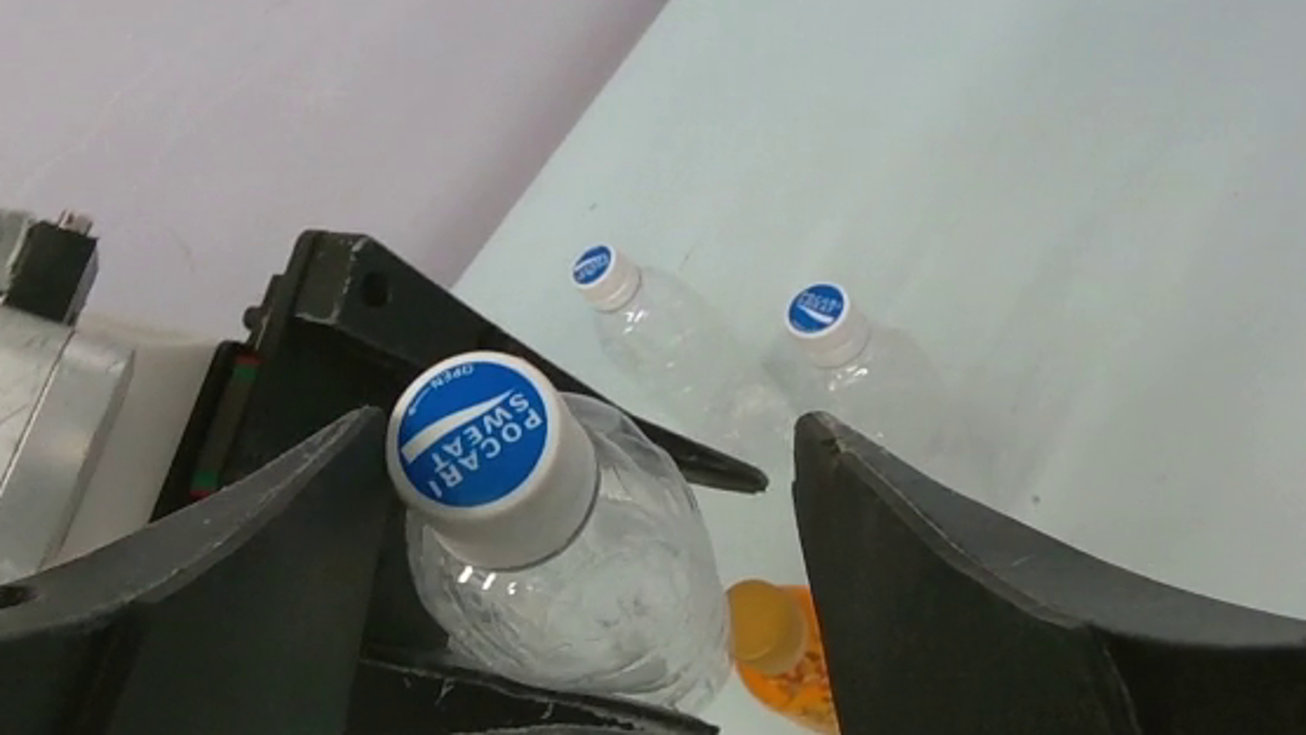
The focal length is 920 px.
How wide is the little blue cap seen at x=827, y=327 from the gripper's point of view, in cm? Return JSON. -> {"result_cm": 2.8}
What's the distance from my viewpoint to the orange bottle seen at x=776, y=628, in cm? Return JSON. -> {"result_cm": 42.3}
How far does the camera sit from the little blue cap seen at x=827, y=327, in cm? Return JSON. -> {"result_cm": 37.8}
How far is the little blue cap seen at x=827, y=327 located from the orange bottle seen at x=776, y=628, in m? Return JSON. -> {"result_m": 0.146}
